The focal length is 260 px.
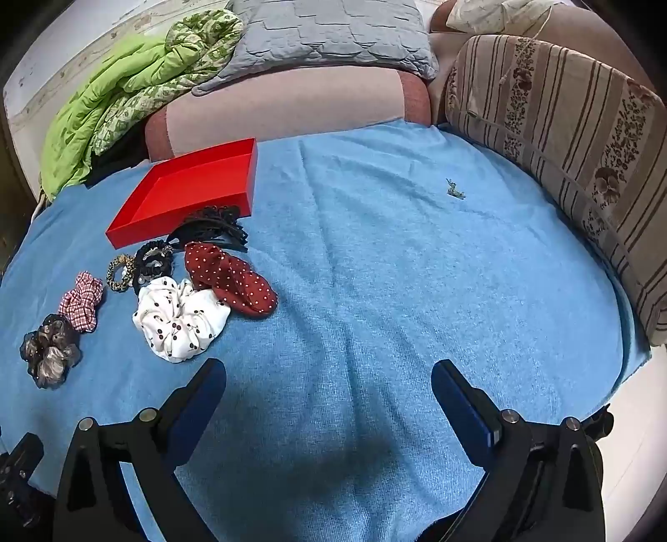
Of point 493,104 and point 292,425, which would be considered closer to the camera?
point 292,425

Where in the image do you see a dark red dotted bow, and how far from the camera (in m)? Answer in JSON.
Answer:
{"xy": [234, 279], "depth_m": 0.175}

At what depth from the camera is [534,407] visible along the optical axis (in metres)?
0.142

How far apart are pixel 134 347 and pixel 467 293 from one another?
0.323 meters

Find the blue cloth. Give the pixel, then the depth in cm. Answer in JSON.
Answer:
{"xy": [396, 271], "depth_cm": 24.0}

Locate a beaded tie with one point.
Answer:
(120, 266)

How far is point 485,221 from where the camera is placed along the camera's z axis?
290 millimetres

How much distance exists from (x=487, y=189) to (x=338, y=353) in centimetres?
37.2

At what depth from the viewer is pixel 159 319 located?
160mm

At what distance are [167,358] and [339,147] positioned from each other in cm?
46.0

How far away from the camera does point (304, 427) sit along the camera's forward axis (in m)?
0.152

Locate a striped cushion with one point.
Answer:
[562, 138]

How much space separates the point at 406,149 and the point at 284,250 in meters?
0.349

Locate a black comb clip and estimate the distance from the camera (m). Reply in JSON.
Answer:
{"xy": [217, 229], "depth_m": 0.263}

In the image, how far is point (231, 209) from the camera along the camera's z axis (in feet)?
0.888

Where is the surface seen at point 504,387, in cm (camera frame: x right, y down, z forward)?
(13.9, 7.9, 15.7)

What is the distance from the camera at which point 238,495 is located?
12.0cm

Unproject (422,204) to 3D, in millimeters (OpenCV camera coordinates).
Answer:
(125, -111, 313)

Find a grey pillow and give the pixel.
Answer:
(329, 33)

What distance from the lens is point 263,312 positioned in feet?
0.640

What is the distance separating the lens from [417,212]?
30.2 centimetres

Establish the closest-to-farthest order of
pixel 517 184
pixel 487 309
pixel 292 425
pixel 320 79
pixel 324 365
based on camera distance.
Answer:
pixel 292 425
pixel 324 365
pixel 487 309
pixel 517 184
pixel 320 79

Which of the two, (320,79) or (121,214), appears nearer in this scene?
(121,214)
